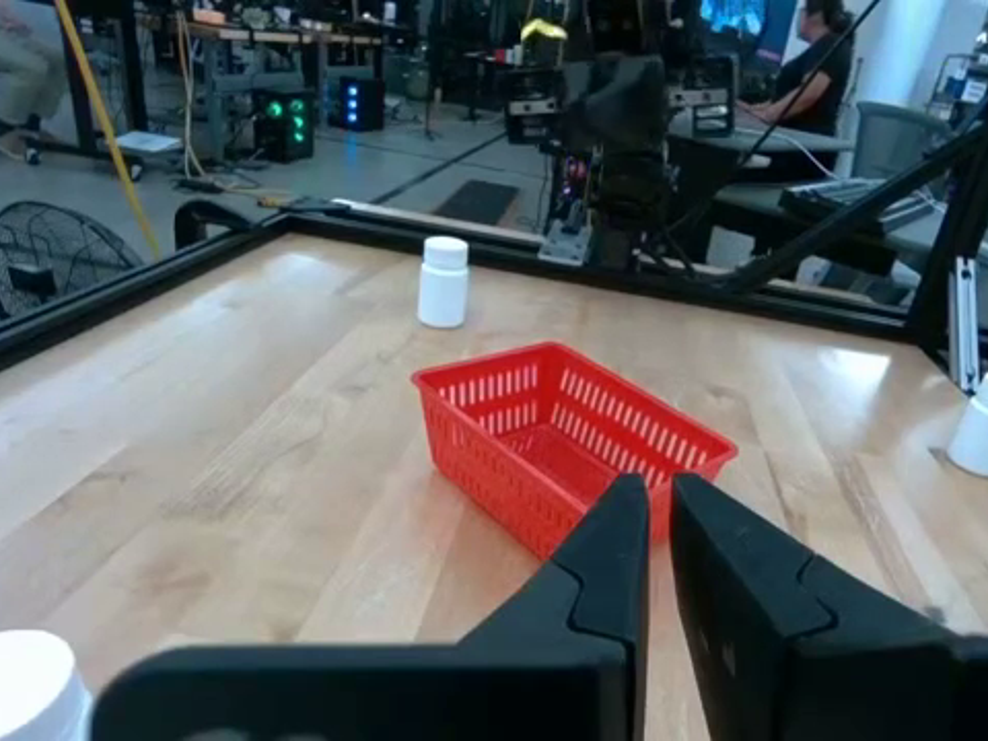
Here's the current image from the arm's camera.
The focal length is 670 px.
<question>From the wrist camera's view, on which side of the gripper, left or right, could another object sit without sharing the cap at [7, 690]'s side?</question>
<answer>right</answer>
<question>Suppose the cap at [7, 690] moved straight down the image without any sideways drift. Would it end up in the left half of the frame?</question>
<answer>yes</answer>
